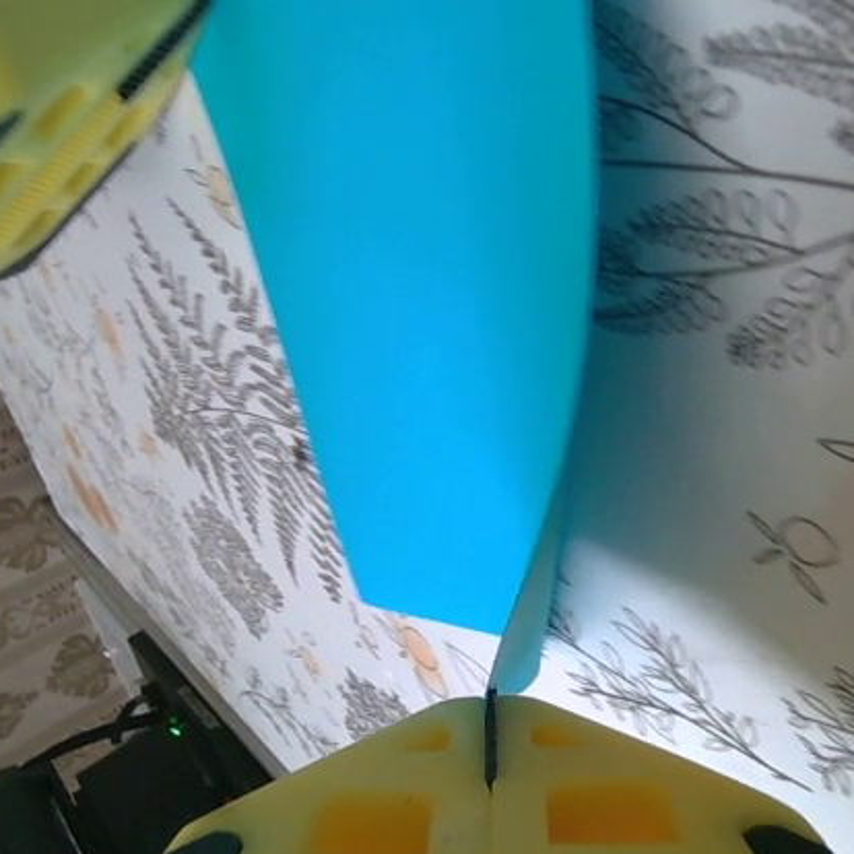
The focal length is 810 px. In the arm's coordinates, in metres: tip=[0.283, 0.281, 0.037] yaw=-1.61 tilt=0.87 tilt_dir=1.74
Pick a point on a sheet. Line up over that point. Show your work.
Sheet: at (411, 244)
Where the gripper would land: (640, 618)
Error right in the image ≈ -0.035 m
Error up in the image ≈ 0.045 m
Image right, in the arm's axes = (cos(yaw), sin(yaw)) = (cos(-1.61), sin(-1.61)) = (-0.039, -0.999)
Image up, in the arm's axes = (-sin(yaw), cos(yaw)) = (0.999, -0.039)
Move = error right · image right + error up · image up = -0.035 · (-0.039, -0.999) + 0.045 · (0.999, -0.039) = (0.046, 0.033) m
New position = tip + move = (0.283, 0.281) + (0.046, 0.033) = (0.329, 0.314) m
Length of the move = √(0.046² + 0.033²) = 0.057 m
Lined up before the move (within 0.02 m)? 0.057 ≥ 0.02, so no
